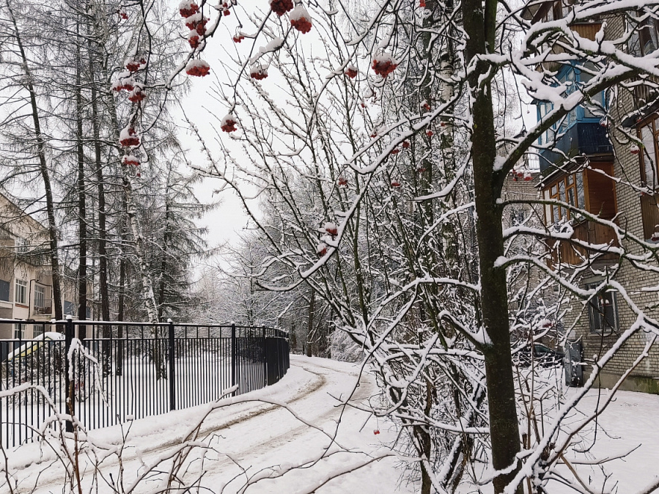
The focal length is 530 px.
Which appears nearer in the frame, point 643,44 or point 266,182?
point 266,182

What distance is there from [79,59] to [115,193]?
4111 millimetres

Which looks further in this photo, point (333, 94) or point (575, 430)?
point (333, 94)

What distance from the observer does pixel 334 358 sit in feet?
113

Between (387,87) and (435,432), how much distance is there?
9.99 feet

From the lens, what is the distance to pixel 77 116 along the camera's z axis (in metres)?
15.0

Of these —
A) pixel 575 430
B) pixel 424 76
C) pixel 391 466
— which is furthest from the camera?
pixel 391 466

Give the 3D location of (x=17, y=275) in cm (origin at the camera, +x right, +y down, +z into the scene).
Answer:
(-1808, 164, 3105)

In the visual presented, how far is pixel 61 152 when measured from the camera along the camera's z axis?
14.9 m

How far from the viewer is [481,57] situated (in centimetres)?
184

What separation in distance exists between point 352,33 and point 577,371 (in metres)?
13.1

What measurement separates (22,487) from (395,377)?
4.70 metres

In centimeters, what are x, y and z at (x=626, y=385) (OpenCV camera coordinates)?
(781, 366, 1384)

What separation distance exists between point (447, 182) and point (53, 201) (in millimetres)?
14539

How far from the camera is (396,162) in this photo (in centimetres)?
380

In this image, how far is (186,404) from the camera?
10.6 meters

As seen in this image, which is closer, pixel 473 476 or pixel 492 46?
pixel 492 46

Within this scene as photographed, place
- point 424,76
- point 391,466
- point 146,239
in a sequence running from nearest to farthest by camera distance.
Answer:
point 424,76 < point 391,466 < point 146,239

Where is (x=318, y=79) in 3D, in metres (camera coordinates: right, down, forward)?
(-0.08, -1.26, 3.99)

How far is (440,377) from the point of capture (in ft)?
14.9

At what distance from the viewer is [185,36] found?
2123 millimetres

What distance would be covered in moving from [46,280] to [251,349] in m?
33.7

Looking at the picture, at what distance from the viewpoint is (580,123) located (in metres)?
14.7
